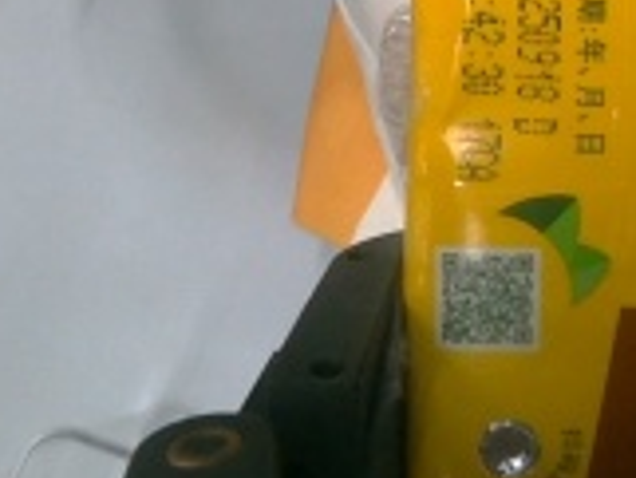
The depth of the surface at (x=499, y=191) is 8.3 centimeters.
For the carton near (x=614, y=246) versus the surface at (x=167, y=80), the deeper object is the surface at (x=167, y=80).
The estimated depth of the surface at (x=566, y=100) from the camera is 8.1 centimeters.
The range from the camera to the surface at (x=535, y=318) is 8.3 centimeters.
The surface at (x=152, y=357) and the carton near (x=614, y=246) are 25.7 centimeters apart.
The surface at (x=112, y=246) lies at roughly 32.6 centimeters from the camera.
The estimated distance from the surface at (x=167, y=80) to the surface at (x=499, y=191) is 26.1 centimeters.
